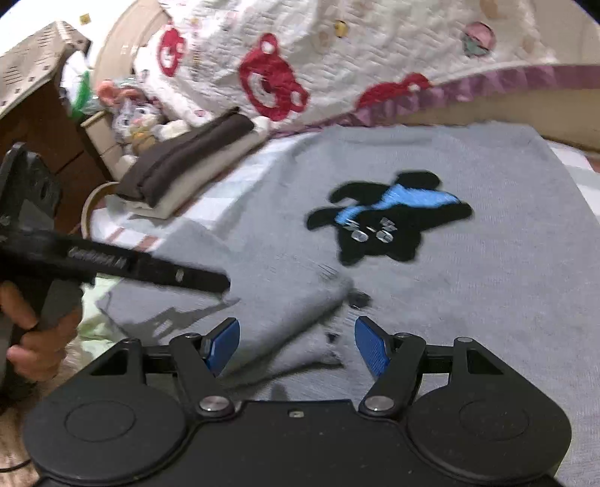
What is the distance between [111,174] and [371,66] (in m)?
0.885

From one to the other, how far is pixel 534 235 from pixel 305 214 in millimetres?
290

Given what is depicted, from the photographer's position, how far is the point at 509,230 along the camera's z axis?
23.0 cm

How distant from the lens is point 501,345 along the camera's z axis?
0.157m

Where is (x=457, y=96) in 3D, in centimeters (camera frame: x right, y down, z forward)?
(31.6, -32.1, 40.9)

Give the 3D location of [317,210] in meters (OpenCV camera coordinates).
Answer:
(0.028, -0.065, 0.368)

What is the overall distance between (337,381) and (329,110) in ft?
2.056

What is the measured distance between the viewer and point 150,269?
14.9cm

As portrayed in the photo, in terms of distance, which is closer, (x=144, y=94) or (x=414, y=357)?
(x=414, y=357)

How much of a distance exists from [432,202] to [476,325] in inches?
6.85

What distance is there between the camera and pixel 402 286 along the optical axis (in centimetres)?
23.7

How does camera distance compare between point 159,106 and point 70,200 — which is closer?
point 70,200

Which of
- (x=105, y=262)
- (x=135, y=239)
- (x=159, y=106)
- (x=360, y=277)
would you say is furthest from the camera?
(x=159, y=106)

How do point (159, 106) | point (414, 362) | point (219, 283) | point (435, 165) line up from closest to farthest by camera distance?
point (414, 362) → point (219, 283) → point (435, 165) → point (159, 106)

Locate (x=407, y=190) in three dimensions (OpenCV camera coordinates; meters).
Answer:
(0.144, -0.089, 0.334)

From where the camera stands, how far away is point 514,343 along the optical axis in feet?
0.503

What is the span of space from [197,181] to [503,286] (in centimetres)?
61.3

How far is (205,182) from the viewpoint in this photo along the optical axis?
0.634m

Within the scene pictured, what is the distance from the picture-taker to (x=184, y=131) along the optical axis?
33.86 inches

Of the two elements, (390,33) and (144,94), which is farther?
(144,94)

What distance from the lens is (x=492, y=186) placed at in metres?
0.285

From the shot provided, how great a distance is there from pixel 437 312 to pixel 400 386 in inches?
6.57

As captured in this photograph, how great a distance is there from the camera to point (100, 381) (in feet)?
0.178
